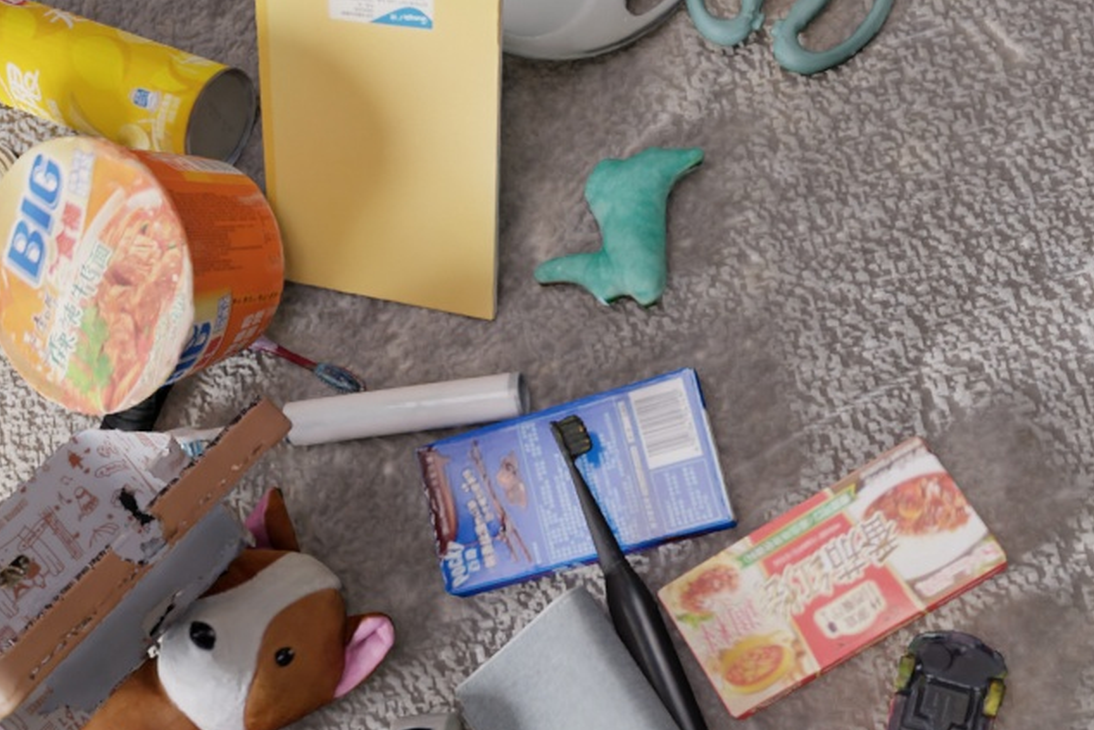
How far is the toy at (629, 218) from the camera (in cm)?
86.5
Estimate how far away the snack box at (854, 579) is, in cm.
78.8
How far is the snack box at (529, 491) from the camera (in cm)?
84.5
